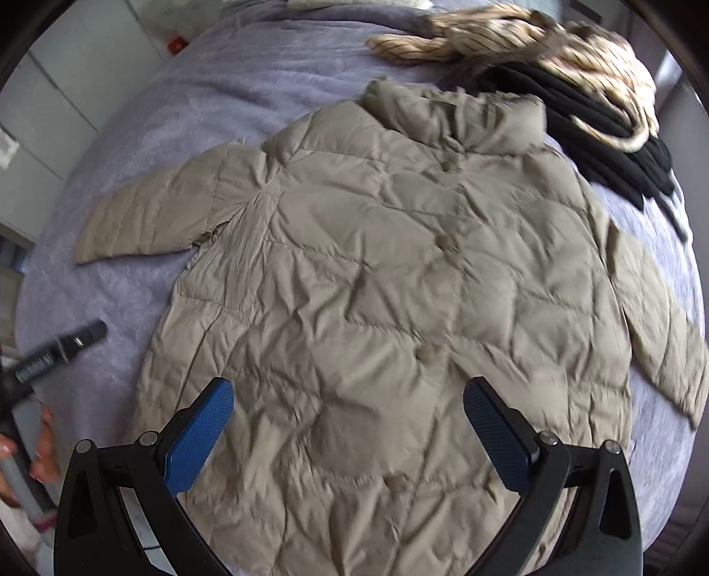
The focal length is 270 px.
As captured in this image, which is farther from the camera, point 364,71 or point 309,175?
point 364,71

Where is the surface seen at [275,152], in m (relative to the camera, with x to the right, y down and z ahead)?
(-0.085, -0.163, 0.266)

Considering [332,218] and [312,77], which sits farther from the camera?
[312,77]

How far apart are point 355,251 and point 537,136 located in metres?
0.273

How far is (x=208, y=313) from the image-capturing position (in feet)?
0.764

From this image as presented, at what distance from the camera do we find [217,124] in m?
0.372

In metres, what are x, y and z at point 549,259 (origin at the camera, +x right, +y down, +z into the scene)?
(0.196, -0.038, 0.214)

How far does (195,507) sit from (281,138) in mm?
400

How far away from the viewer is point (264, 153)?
269 mm

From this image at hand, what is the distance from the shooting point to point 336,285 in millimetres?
222

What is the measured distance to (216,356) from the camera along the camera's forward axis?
215 millimetres

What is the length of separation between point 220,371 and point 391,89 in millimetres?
369

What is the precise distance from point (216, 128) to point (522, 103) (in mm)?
477

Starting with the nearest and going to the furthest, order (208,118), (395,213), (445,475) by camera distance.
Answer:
1. (445,475)
2. (395,213)
3. (208,118)

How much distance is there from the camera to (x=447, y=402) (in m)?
0.183

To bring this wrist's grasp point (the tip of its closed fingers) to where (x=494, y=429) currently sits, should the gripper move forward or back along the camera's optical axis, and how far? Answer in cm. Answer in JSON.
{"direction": "back", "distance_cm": 5.1}

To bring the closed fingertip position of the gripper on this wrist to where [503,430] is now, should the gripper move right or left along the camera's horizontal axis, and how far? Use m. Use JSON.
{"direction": "right", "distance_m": 0.049}

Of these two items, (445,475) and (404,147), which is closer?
(445,475)

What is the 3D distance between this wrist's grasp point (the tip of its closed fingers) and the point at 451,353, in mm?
103

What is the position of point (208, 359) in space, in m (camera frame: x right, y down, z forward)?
(-0.128, 0.055, 0.214)

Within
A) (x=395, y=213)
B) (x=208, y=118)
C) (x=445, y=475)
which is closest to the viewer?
(x=445, y=475)

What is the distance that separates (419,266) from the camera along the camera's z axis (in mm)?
217

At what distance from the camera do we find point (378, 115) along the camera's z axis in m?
0.272

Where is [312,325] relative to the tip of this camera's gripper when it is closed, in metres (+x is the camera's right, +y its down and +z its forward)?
(-0.032, -0.015, 0.082)

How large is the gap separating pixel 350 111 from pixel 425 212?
17.0 centimetres

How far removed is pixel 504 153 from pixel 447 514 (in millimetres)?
365

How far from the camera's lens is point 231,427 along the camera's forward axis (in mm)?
192
